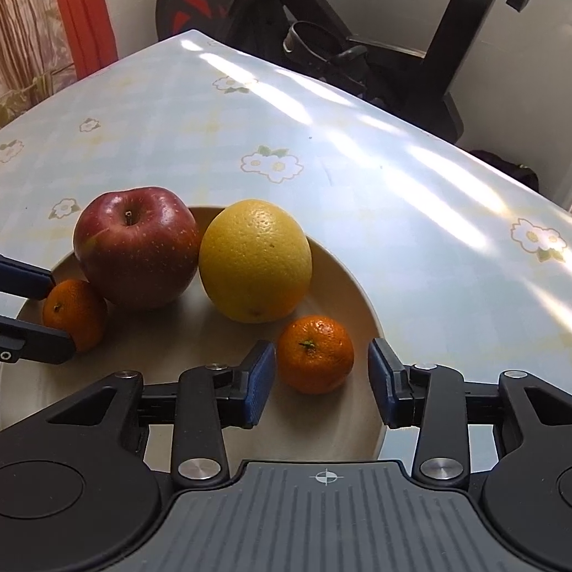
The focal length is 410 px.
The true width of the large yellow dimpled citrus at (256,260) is 2 inches.
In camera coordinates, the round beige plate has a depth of 7 inches.
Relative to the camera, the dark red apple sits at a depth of 7 inches.
